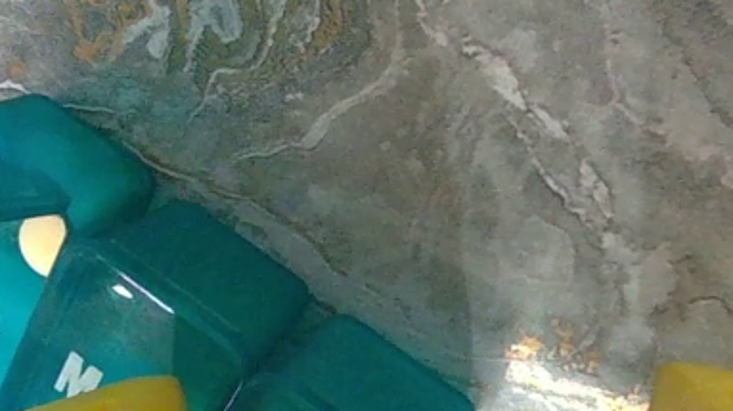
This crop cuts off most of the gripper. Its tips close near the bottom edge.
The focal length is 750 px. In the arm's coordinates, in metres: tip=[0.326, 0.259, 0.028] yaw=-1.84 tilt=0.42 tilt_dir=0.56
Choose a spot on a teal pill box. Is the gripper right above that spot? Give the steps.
Teal pill box: at (207, 410)
Going straight down, the gripper lands at: (418, 405)
Error right in the picture ≈ -0.024 m
Error up in the picture ≈ 0.001 m
Picture right, in the arm's axes = (cos(yaw), sin(yaw)) = (cos(-1.84), sin(-1.84)) = (-0.266, -0.964)
Picture up, in the arm's axes = (-sin(yaw), cos(yaw)) = (0.964, -0.266)
Move = error right * picture right + error up * picture up = -0.024 * (-0.266, -0.964) + 0.001 * (0.964, -0.266) = (0.007, 0.023) m
Goal = tip + move = (0.326, 0.259) + (0.007, 0.023) = (0.333, 0.282) m
Distance to move = sqrt(0.007^2 + 0.023^2) = 0.024 m
Lined up (within 0.02 m)? 0.024 >= 0.02, so no
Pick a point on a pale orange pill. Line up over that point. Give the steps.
Pale orange pill: at (41, 241)
Going straight down, the gripper lands at: (418, 405)
Error right in the picture ≈ -0.057 m
Error up in the picture ≈ 0.016 m
Picture right, in the arm's axes = (cos(yaw), sin(yaw)) = (cos(-1.84), sin(-1.84)) = (-0.266, -0.964)
Picture up, in the arm's axes = (-sin(yaw), cos(yaw)) = (0.964, -0.266)
Move = error right * picture right + error up * picture up = -0.057 * (-0.266, -0.964) + 0.016 * (0.964, -0.266) = (0.031, 0.051) m
Goal = tip + move = (0.326, 0.259) + (0.031, 0.051) = (0.357, 0.310) m
Distance to move = sqrt(0.031^2 + 0.051^2) = 0.060 m
Already lined up (within 0.02 m)? 0.060 >= 0.02, so no
